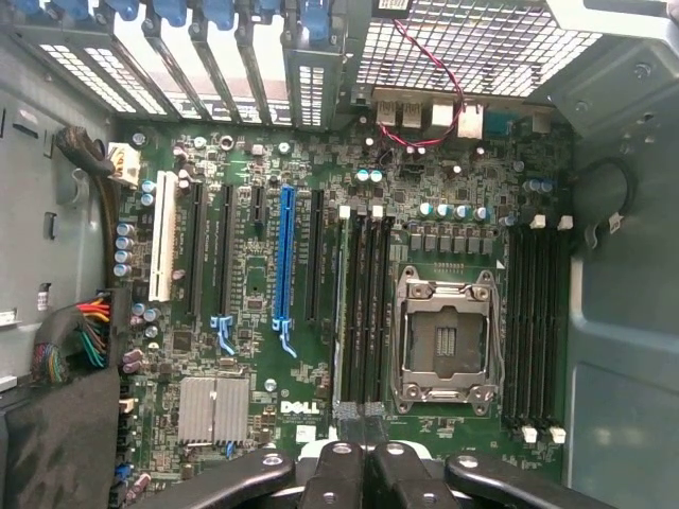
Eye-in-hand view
Judge whether the socket at pixel x=446, y=340 lies more than 500 millimetres away from the camera.
=> No.
what depth is point x=558, y=157 at
(Unit: mm)
=> Roughly 311 millimetres.
Point x=192, y=271 — depth, in mm?
=> Close to 282 millimetres.
So how far away from us is point x=178, y=296 in this picture, in mm?
=> 289 millimetres or so.
Camera-to-point x=198, y=199 range, in mm?
=> Looks like 283 millimetres.
